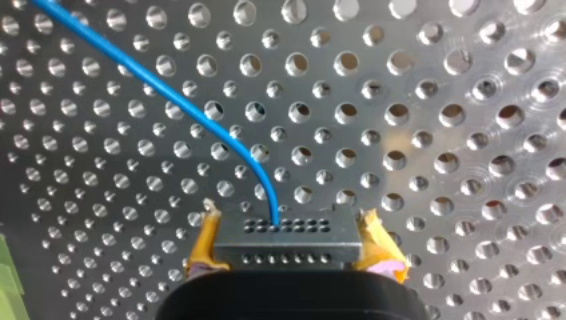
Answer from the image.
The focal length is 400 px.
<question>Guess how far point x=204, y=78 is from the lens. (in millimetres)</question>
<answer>177 mm</answer>
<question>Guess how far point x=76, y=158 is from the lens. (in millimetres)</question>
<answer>217 mm</answer>
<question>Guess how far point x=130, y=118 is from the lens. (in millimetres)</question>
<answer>197 mm</answer>
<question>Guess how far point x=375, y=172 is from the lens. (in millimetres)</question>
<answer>174 mm</answer>
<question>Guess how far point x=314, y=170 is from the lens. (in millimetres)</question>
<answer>181 mm</answer>
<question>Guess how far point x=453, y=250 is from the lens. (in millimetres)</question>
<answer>179 mm</answer>
